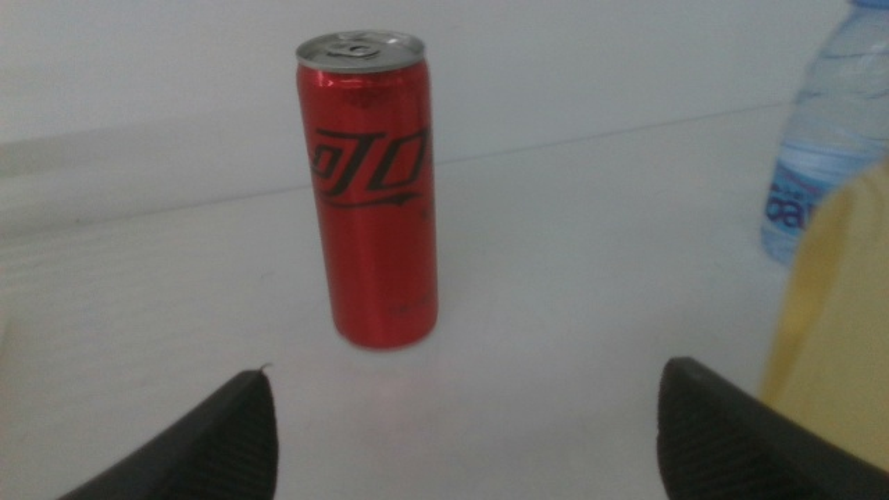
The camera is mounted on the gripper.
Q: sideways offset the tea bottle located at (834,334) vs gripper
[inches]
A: Probably 4.4 in to the right.
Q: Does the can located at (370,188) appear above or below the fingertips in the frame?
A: The can located at (370,188) appears above the fingertips in the frame.
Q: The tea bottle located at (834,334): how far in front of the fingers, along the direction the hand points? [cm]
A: About 6.4 cm along the axis.
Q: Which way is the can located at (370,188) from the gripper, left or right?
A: Should be left.
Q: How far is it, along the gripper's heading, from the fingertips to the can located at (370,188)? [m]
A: 0.156 m more.
